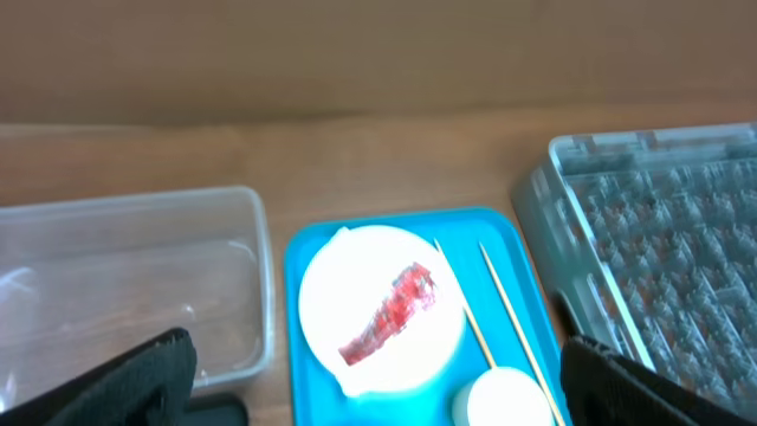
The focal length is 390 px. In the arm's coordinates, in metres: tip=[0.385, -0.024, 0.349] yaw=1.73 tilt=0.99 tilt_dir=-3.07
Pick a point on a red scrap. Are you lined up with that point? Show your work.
Red scrap: pixel (411, 297)
Where the gripper would land if lowered vertically: (330, 413)
Gap right in the picture ≈ 0.079 m
Gap up in the picture ≈ 0.116 m
Picture right, in the arm's axes = (cos(yaw), sin(yaw)) = (cos(1.73), sin(1.73)) = (-0.159, 0.987)
Picture up, in the arm's axes = (-sin(yaw), cos(yaw)) = (-0.987, -0.159)
Move = gap right · picture right + gap up · picture up = 0.079 · (-0.159, 0.987) + 0.116 · (-0.987, -0.159) = (-0.127, 0.060) m
Goal = tip + move = (0.385, -0.024) + (-0.127, 0.060) = (0.258, 0.036) m
Distance to move = √((-0.127)² + 0.060²) = 0.140 m
Lined up (within 0.02 m)? 0.140 ≥ 0.02, so no
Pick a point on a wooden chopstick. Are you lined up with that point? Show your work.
Wooden chopstick: pixel (492, 271)
Where the gripper would land if lowered vertically: (330, 413)
Gap right in the picture ≈ 0.195 m
Gap up in the picture ≈ 0.167 m
Picture right, in the arm's axes = (cos(yaw), sin(yaw)) = (cos(1.73), sin(1.73)) = (-0.159, 0.987)
Picture up, in the arm's axes = (-sin(yaw), cos(yaw)) = (-0.987, -0.159)
Move = gap right · picture right + gap up · picture up = 0.195 · (-0.159, 0.987) + 0.167 · (-0.987, -0.159) = (-0.196, 0.166) m
Goal = tip + move = (0.385, -0.024) + (-0.196, 0.166) = (0.189, 0.142) m
Distance to move = √((-0.196)² + 0.166²) = 0.257 m
Lined up (within 0.02 m)? 0.257 ≥ 0.02, so no
